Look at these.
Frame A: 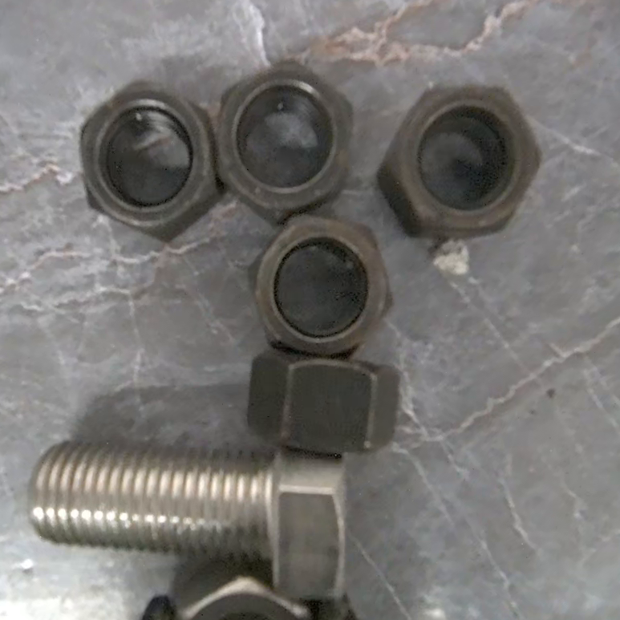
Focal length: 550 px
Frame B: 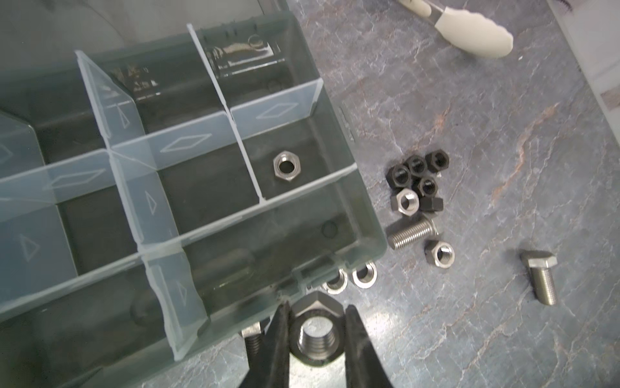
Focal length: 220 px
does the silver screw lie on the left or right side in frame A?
left
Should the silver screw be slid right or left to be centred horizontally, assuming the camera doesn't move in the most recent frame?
left
